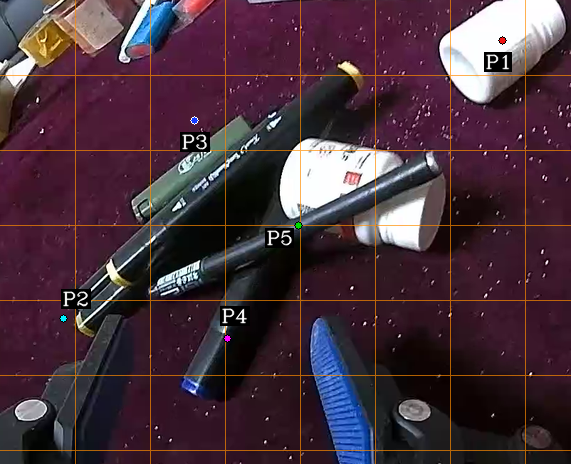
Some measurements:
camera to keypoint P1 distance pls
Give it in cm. Approximately 14.8 cm.
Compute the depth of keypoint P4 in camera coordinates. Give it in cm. Maybe 15.5 cm.
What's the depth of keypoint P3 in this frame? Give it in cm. Keypoint P3 sits about 26.1 cm away.
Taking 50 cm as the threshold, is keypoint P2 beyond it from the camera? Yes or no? no
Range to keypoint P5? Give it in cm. Estimated at 14.7 cm.
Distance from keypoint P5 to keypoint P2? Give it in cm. 15.8 cm
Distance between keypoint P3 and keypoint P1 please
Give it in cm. That's roughly 18.4 cm.
